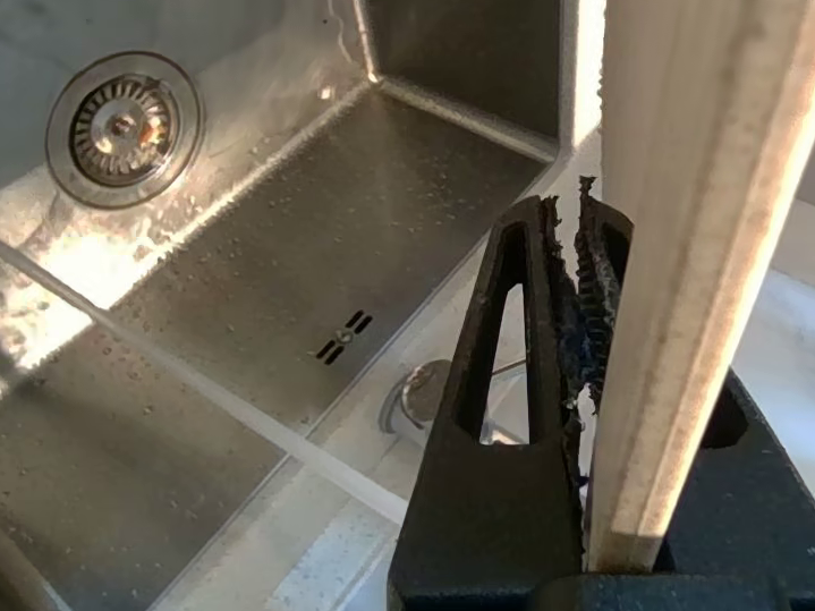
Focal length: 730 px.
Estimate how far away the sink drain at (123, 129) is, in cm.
53.4
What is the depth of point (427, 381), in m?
0.494
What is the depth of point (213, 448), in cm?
49.4
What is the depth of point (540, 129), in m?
0.649
